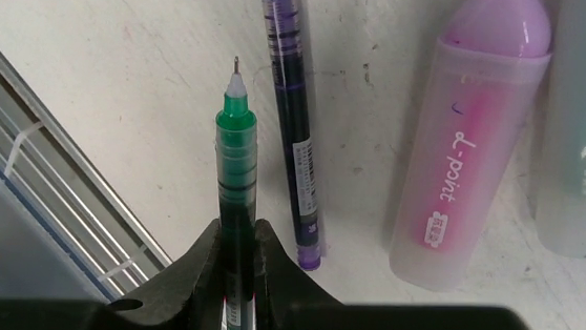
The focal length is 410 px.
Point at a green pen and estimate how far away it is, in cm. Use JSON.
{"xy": [235, 122], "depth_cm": 10.4}
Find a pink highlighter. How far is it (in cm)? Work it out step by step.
Position in the image: (493, 57)
Edges: (428, 85), (523, 122)
Size in the image = √((523 - 428)² + (122 - 85)²) = 102 px
Actual size ≈ 2.3 cm
Depth = focal length · actual size / size in the image = 410 · 2.3 / 102 = 9.2 cm
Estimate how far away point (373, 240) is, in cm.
15.2
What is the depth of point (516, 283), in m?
0.131
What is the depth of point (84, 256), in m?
0.299
